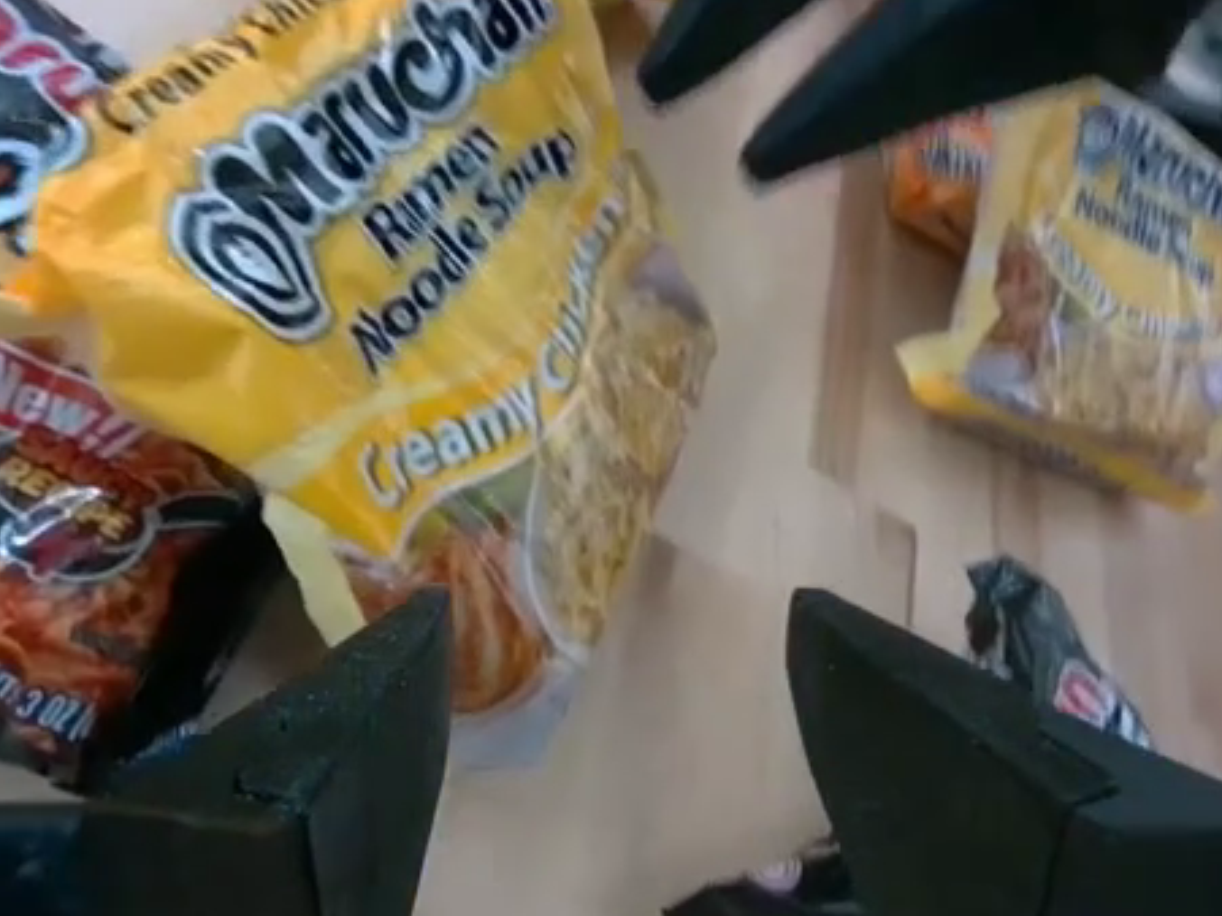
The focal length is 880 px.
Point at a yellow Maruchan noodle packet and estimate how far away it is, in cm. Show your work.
Position in the image: (1087, 359)
Edge pixels: (1040, 450), (1177, 129)
Span in pixels = √((1177 - 1040)² + (450 - 129)²) = 349 px
Physical span ≈ 11.2 cm
Distance from the camera = focal length × physical span / span in pixels = 880 × 11.2 / 349 = 28.2 cm
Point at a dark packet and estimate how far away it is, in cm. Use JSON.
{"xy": [787, 909], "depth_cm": 15.8}
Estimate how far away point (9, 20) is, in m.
0.14
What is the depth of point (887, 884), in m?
0.08
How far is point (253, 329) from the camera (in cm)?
11.0
